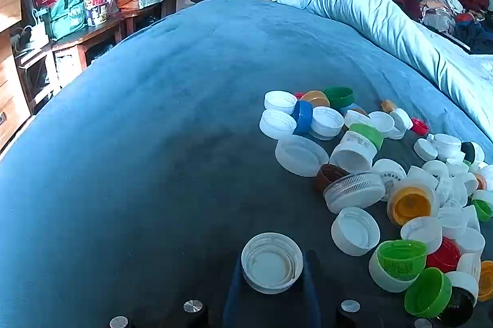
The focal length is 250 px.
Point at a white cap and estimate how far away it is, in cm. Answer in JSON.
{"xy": [272, 267], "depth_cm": 11.4}
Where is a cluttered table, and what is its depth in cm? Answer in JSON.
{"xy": [101, 29], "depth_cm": 69.3}
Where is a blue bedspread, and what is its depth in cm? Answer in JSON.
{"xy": [127, 166], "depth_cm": 14.9}
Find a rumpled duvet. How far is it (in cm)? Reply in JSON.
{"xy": [389, 17], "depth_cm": 61.6}
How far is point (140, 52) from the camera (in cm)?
27.8
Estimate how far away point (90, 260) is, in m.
0.104
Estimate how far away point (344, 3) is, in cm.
73.5
